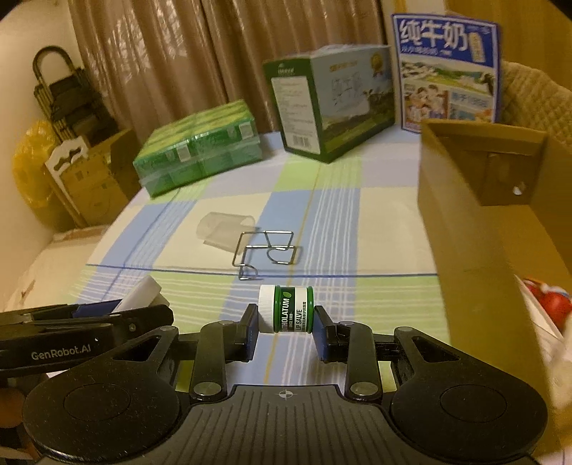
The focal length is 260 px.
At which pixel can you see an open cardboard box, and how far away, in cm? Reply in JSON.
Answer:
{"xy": [479, 215], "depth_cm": 13.8}

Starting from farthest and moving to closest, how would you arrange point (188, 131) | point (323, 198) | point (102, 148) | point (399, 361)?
1. point (102, 148)
2. point (188, 131)
3. point (323, 198)
4. point (399, 361)

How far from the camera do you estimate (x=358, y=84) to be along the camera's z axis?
0.434 m

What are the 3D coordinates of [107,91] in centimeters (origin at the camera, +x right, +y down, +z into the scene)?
(-125.0, -110.0, 133.8)

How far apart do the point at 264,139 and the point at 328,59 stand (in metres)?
0.295

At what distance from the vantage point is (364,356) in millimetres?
73

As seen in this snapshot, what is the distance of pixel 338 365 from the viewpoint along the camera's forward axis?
0.220 metres

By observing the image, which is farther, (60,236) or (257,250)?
(60,236)

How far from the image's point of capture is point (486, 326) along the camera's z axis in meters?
0.127

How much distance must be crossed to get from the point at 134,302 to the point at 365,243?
259 millimetres

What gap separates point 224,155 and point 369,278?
0.380m

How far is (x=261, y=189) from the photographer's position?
457mm

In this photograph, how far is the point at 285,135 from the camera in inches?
20.20

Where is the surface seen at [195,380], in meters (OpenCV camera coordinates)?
(-0.023, 0.034, 0.060)

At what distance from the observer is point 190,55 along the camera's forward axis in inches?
45.59

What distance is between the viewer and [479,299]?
0.142 m

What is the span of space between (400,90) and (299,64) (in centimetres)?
25.9

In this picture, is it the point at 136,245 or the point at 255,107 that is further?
the point at 255,107

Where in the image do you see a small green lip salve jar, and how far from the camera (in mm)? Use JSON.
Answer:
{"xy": [286, 309], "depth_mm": 137}
